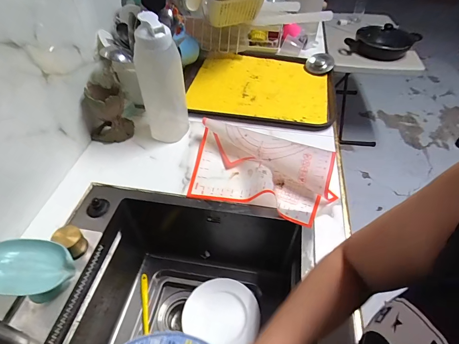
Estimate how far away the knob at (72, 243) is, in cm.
50.1
